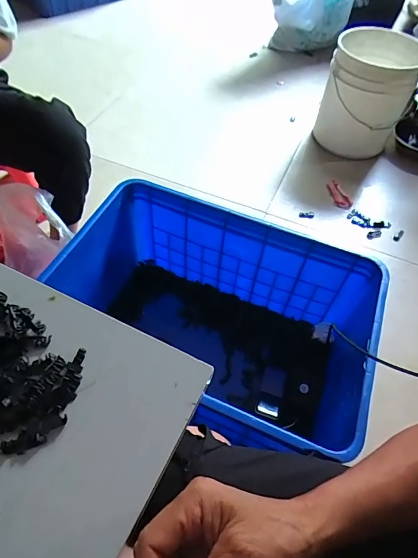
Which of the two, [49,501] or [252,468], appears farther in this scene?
[252,468]

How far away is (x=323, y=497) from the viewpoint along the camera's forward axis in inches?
10.44

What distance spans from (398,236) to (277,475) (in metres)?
1.085

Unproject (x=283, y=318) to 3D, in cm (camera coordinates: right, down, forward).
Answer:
(19.8, 10.5, 100.4)

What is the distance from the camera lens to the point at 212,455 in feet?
1.228

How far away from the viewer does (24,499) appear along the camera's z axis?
27.7 cm

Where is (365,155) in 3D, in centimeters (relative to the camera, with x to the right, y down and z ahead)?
(60.1, -47.5, 145.8)

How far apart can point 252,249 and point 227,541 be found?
0.675 m

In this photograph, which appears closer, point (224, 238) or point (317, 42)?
point (224, 238)

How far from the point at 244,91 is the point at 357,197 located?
2.690ft

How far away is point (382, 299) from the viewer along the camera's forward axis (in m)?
0.692

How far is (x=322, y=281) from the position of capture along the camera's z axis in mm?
849

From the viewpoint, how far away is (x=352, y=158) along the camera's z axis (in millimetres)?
1487

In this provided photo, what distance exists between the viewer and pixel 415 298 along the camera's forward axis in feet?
3.665

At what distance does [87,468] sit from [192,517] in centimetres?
10.1

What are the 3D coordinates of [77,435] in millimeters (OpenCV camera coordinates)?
(-106, 126, 305)

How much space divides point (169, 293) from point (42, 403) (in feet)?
2.335

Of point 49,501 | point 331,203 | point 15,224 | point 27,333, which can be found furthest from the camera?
point 331,203

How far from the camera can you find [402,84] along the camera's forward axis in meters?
1.210

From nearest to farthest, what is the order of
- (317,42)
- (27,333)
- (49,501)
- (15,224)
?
(49,501), (27,333), (15,224), (317,42)

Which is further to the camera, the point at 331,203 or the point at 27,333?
the point at 331,203

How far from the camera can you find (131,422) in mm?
315
